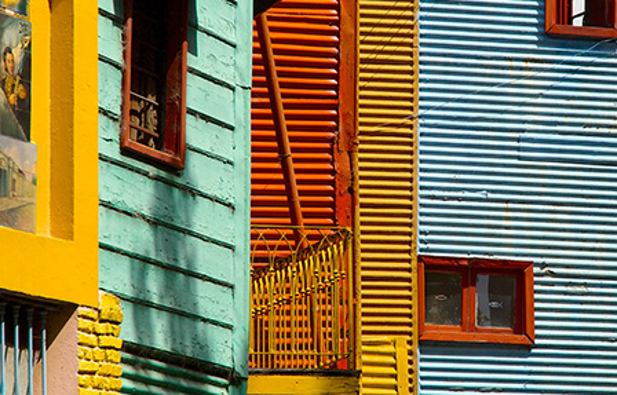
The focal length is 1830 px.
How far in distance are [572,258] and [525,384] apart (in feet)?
5.43

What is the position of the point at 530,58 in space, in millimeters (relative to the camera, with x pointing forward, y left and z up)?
(22381, -2738, 1715)

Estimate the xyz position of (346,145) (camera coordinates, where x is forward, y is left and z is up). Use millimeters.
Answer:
(17454, -361, 499)

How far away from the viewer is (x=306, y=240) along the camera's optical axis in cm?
1581

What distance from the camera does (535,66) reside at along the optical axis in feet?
73.3

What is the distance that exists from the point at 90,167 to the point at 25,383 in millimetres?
1352

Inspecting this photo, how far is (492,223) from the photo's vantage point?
22.1 metres

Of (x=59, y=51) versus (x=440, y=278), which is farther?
(x=440, y=278)

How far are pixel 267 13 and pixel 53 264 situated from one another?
24.8 feet

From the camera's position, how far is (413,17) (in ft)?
72.3

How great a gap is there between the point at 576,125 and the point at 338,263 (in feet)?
25.4

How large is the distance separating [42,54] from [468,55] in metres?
11.9

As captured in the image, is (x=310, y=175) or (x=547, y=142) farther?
(x=547, y=142)

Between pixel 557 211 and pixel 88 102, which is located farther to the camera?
pixel 557 211

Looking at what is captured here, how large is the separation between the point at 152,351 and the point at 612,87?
11.8 m

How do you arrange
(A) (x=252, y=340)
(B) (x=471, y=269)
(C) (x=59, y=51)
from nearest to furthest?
(C) (x=59, y=51) → (A) (x=252, y=340) → (B) (x=471, y=269)

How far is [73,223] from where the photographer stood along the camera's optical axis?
1094 centimetres

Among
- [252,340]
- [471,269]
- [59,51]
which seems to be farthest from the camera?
[471,269]

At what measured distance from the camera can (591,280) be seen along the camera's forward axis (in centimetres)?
2226

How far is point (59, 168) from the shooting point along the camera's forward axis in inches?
431

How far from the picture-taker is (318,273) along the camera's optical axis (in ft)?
50.5

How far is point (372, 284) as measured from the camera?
2126cm

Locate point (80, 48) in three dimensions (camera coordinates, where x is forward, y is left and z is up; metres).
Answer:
(11.10, 1.37, 0.90)
